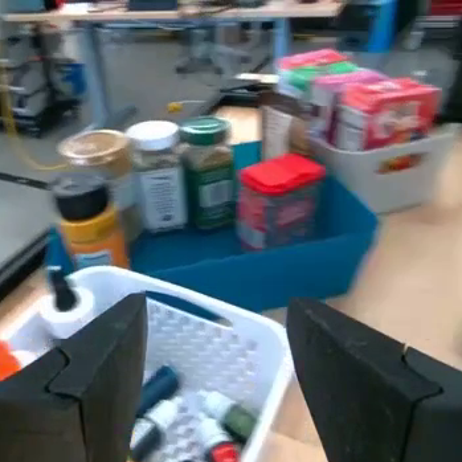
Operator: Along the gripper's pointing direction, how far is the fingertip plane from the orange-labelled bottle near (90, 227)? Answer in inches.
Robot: 8.3 inches
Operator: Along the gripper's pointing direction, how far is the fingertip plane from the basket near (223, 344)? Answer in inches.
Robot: 4.8 inches
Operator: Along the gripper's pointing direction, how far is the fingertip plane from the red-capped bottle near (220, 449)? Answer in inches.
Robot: 3.6 inches
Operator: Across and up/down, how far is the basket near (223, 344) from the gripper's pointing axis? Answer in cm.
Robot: right 1.4 centimetres, then down 8.9 centimetres
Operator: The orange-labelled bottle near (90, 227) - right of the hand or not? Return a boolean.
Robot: false
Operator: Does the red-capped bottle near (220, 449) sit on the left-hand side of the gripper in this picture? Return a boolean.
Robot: false
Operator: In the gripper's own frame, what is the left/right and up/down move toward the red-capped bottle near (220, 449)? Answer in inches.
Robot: right 0.5 inches, then down 5.4 inches
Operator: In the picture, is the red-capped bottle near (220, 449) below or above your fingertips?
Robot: below
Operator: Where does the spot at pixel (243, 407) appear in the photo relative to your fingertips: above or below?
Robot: below
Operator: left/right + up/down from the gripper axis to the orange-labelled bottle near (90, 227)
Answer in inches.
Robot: left 3.1 inches, then down 1.7 inches
